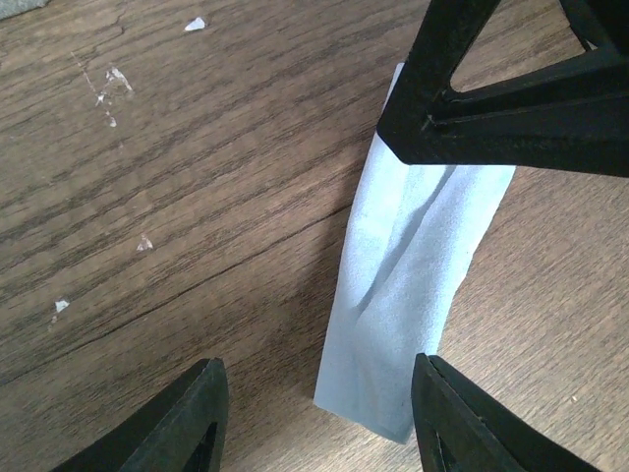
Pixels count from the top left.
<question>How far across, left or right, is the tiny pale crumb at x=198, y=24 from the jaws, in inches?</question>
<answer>It's 1.9in to the left.</answer>
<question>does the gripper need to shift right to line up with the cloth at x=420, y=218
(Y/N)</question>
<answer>Y</answer>
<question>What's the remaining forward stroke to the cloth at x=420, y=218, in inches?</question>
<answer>It's 2.7in.</answer>
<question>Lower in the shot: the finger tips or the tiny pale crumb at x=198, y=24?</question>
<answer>The finger tips are lower in the shot.</answer>
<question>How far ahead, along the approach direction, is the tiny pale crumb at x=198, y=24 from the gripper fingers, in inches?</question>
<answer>4.0in along the approach axis.</answer>
